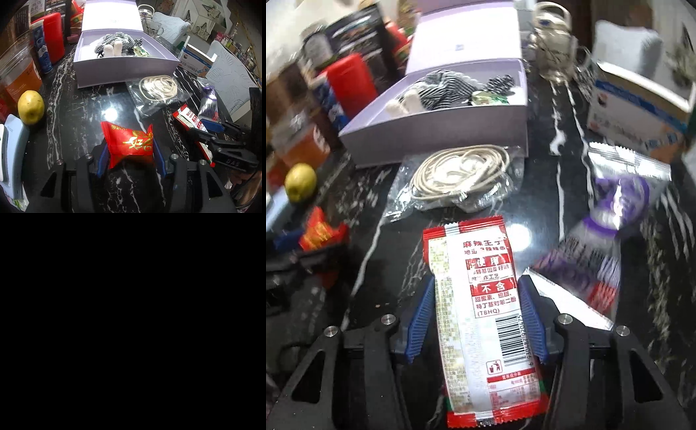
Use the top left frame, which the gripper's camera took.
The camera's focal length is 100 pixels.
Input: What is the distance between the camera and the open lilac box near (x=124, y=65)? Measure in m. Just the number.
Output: 0.166
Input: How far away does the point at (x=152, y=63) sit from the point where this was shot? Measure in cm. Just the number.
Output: 17.9
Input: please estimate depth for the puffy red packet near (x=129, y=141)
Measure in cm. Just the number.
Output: 9.5
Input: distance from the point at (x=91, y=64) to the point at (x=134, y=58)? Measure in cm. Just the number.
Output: 7.5
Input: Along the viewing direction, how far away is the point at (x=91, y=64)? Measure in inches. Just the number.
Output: 5.5
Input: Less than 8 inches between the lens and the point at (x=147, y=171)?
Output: yep
